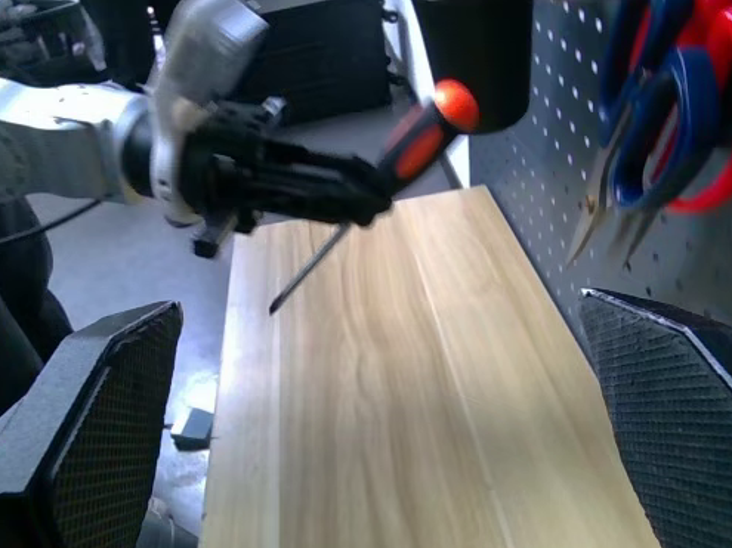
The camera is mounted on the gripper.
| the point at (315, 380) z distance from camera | 45 centimeters |
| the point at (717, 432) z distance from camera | 7 centimeters |
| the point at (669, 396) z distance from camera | 8 centimeters |
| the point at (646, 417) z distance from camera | 9 centimeters |
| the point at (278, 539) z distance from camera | 35 centimeters |
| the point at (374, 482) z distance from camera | 37 centimeters |
